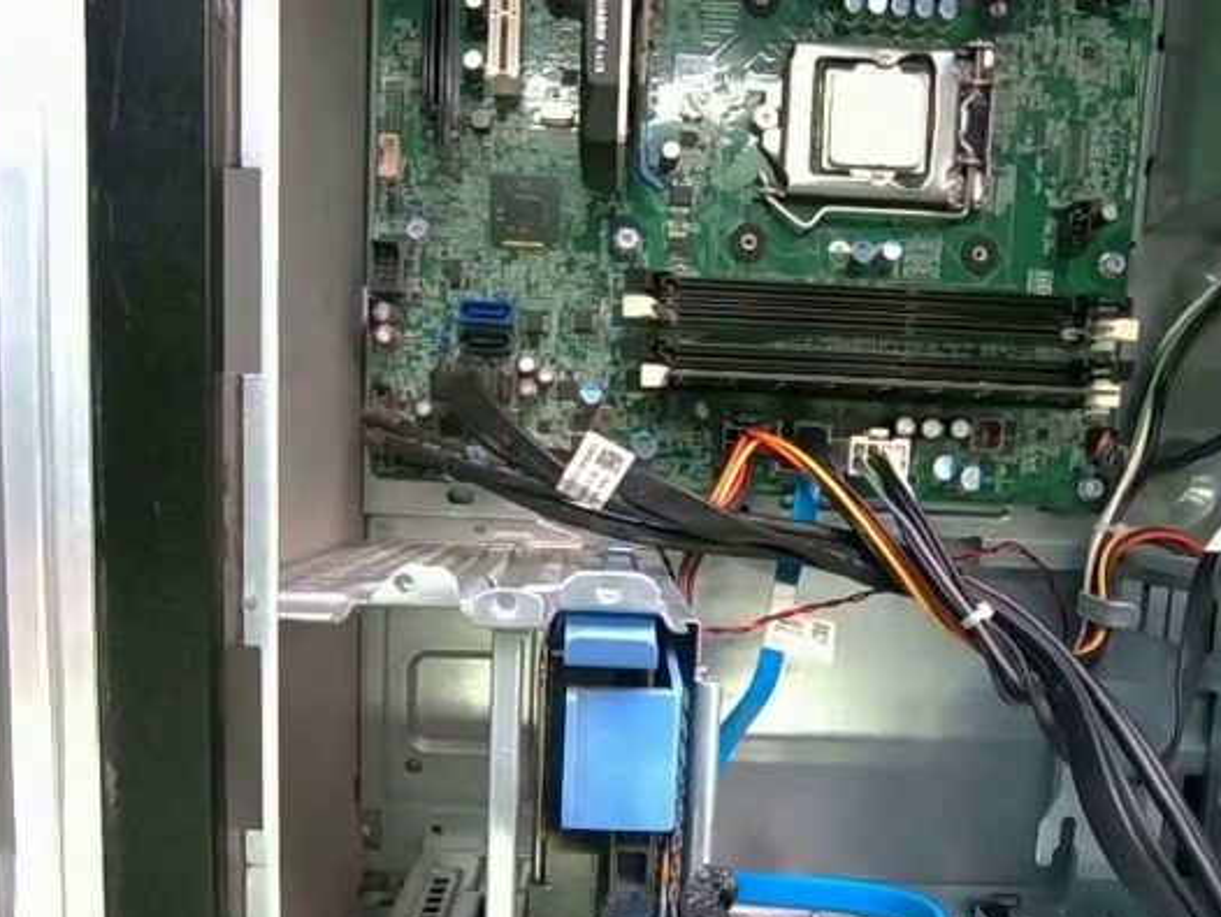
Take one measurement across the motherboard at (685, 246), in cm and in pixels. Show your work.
Real span ≈ 24.2 cm
Edge pixels: (370, 241), (1129, 255)
Span in the image = √((1129 - 370)² + (255 - 241)²) = 759 px
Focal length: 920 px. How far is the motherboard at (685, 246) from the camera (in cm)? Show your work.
Distance from the camera = focal length × real span / span in the image = 920 × 24.2 / 759 = 29.3 cm
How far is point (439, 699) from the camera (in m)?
0.322
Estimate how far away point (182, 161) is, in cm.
13.7
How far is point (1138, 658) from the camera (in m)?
0.267
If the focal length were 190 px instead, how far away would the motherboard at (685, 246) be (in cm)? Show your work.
Distance from the camera = focal length × real span / span in the image = 190 × 24.2 / 759 = 6.1 cm
